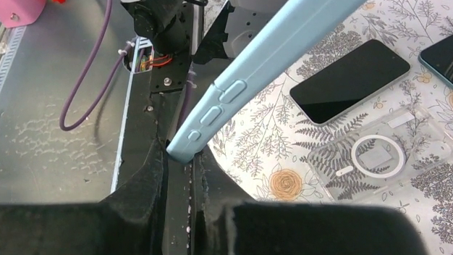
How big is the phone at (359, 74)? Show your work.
Real size ≈ 14.5 cm
Opposite edges: (302, 110), (395, 52)
Size in the image = √((395 − 302)² + (110 − 52)²) = 110 px
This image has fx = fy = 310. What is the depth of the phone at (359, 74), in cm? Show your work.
Distance from the camera = focal length × real size ÷ size in the image = 310 × 14.5 ÷ 110 = 40.9 cm
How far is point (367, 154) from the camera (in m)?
0.380
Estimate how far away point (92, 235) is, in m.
0.032
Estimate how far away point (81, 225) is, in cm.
3.2
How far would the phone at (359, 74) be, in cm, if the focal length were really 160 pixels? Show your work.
Distance from the camera = focal length × real size ÷ size in the image = 160 × 14.5 ÷ 110 = 21.1 cm
